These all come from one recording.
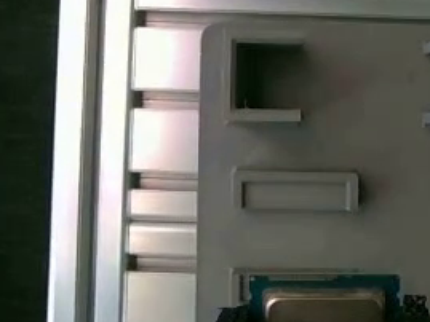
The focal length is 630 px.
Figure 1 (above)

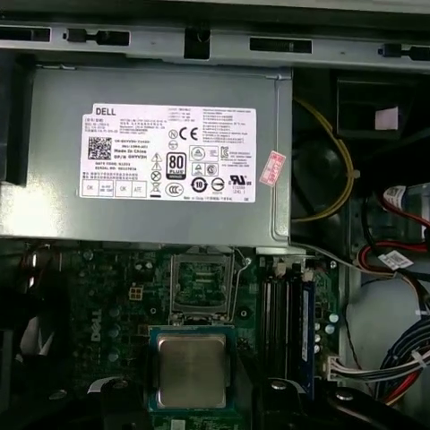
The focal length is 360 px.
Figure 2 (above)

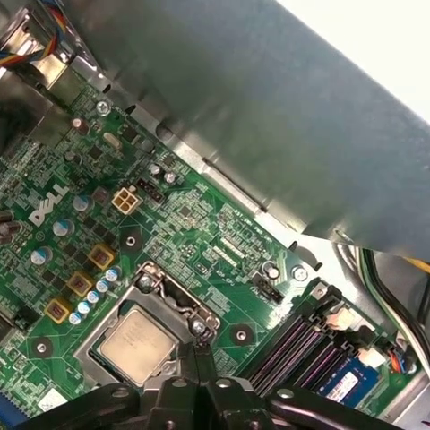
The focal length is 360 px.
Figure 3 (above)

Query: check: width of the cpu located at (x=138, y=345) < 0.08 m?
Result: yes
